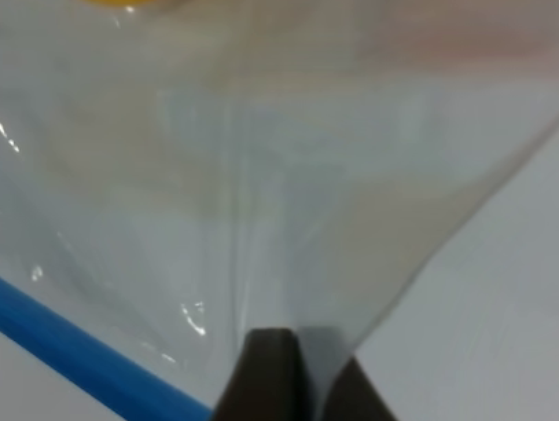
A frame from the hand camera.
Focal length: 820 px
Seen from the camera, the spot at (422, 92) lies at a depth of 16.9 cm.
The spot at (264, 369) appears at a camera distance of 10.3 cm.
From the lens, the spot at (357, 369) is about 10.3 cm away.
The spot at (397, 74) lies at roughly 17.2 cm from the camera.
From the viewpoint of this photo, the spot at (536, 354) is 15.5 cm away.
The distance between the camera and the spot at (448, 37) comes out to 16.6 cm.
